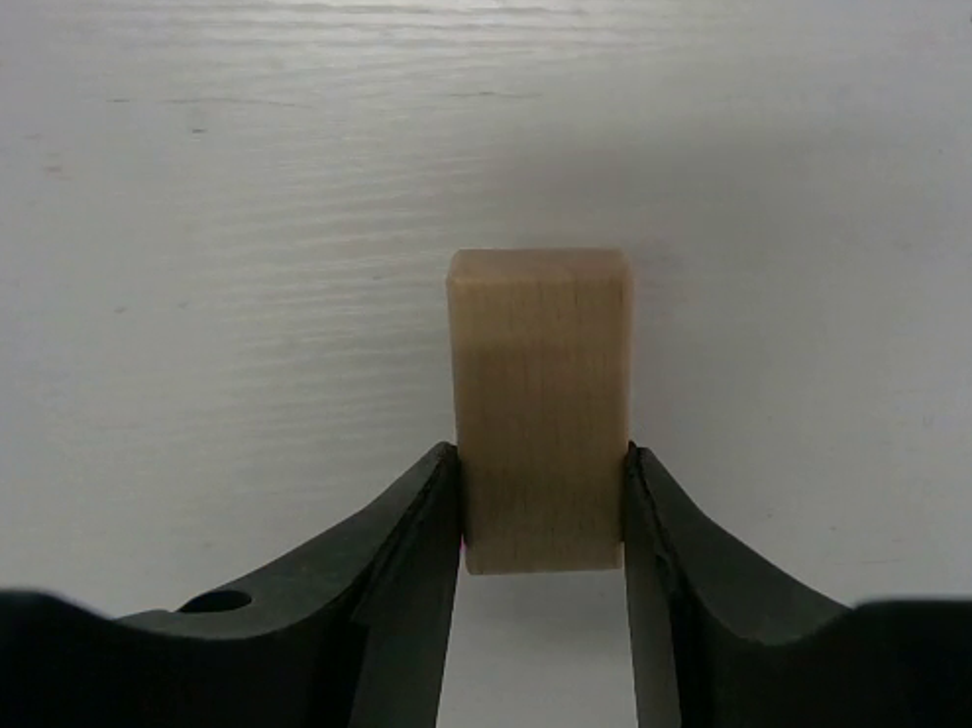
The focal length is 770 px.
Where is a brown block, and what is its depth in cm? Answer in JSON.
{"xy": [540, 318], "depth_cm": 13.0}
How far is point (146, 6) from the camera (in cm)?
14.7
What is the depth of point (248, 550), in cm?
19.2
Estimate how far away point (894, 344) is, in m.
0.184
